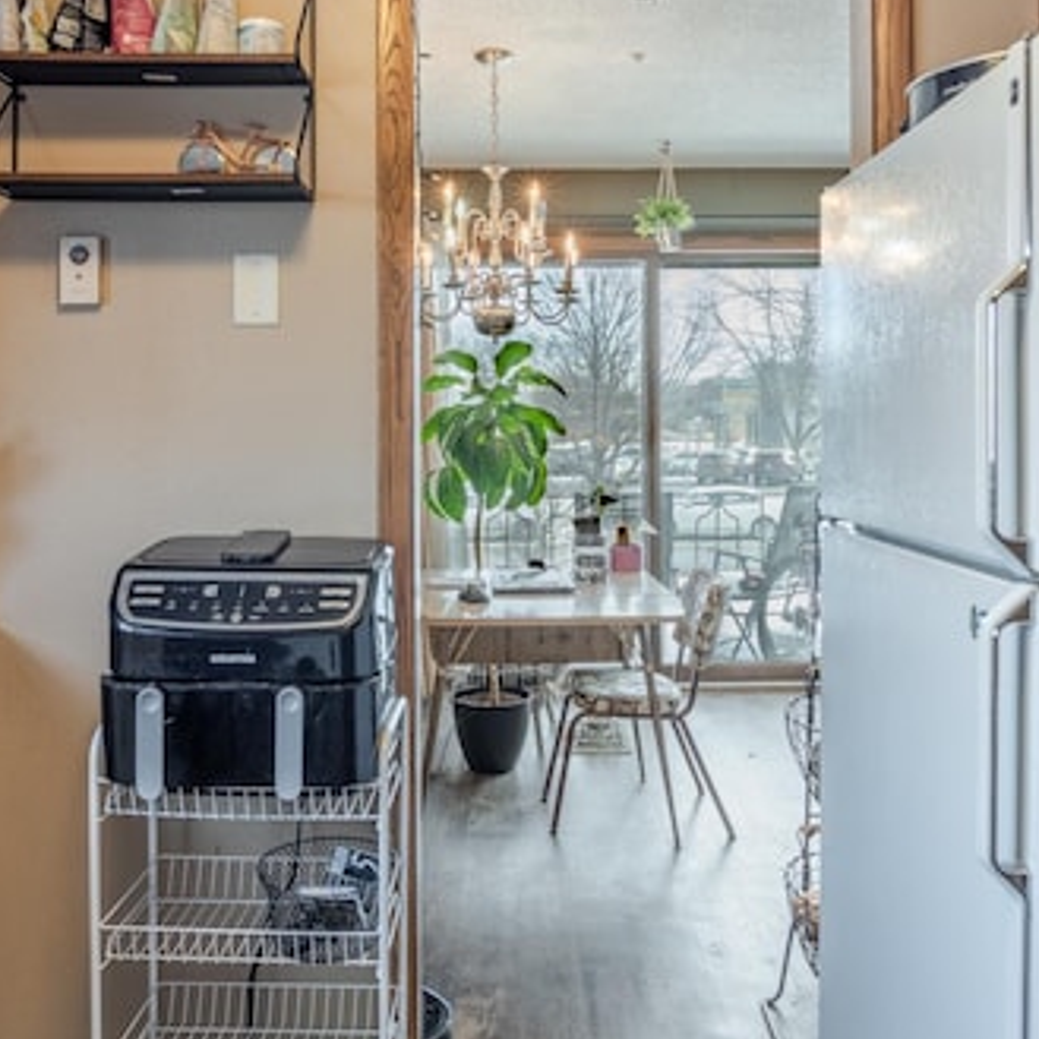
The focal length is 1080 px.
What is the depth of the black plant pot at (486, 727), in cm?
397.5
